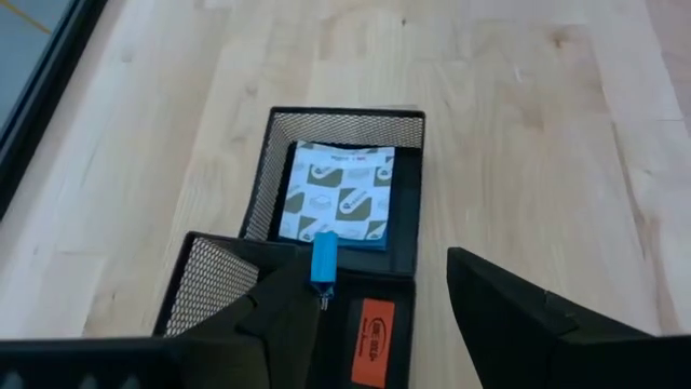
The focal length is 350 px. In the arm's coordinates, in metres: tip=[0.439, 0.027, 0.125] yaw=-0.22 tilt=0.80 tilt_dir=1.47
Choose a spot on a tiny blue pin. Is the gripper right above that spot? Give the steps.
Tiny blue pin: pixel (325, 244)
Going straight down, the gripper lands at: (387, 310)
Offset right in the image: about -0.013 m
Offset up in the image: about -0.001 m
Image right, in the arm's axes = (cos(yaw), sin(yaw)) = (cos(-0.22), sin(-0.22)) = (0.976, -0.218)
Image up, in the arm's axes = (-sin(yaw), cos(yaw)) = (0.218, 0.976)
Move = offset right * image right + offset up * image up = -0.013 * (0.976, -0.218) + (-0.001) * (0.218, 0.976) = (-0.013, 0.002) m
Goal = tip + move = (0.439, 0.027) + (-0.013, 0.002) = (0.426, 0.029) m
Distance to move = sqrt((-0.013)^2 + 0.002^2) = 0.013 m
Lined up (within 0.02 m)? 0.013 < 0.02, so yes
